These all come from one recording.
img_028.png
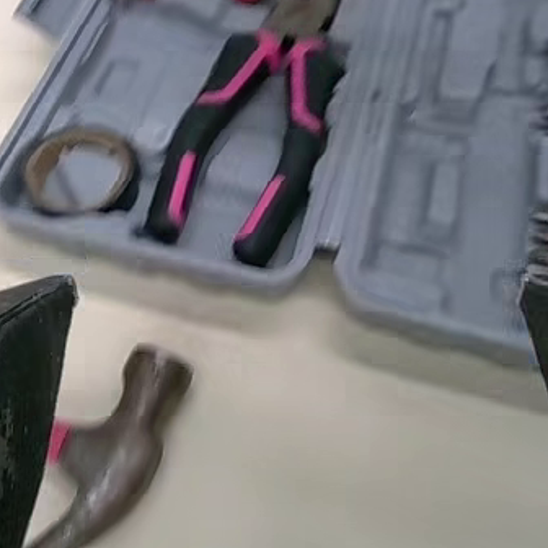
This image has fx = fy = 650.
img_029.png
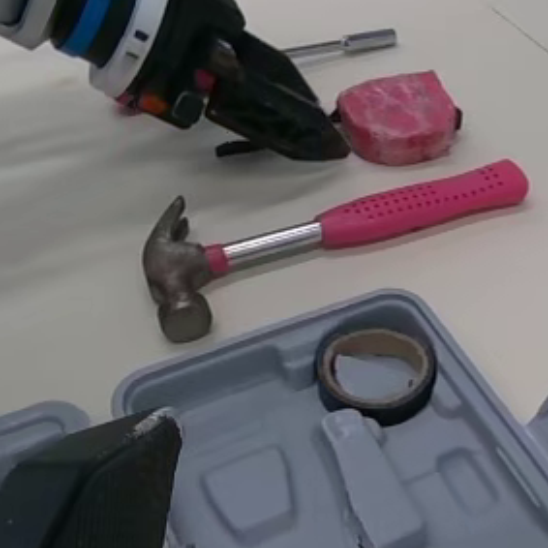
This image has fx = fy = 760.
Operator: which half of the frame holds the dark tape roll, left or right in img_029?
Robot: right
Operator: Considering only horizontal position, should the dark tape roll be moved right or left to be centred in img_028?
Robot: right
